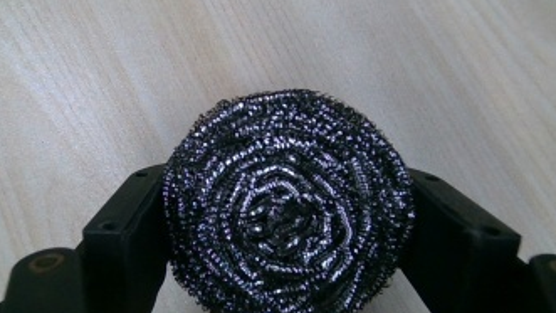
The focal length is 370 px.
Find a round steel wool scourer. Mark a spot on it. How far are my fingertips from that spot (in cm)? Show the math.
Where the fingertips would meet: at (273, 182), depth: about 11.2 cm
Round steel wool scourer: at (288, 199), depth: about 7.6 cm
Ahead = object depth - fingertip depth = 7.6 - 11.2 = -3.6 cm
Right of the fingertips: about 0.0 cm
Down from the fingertips: about 0.1 cm
Distance = sqrt(ahead^2 + right^2 + down^2) = sqrt((-3.6)^2 + 0.0^2 + 0.1^2) = 3.6 cm
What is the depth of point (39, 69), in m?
0.117
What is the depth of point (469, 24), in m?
0.118
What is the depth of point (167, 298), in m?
0.115
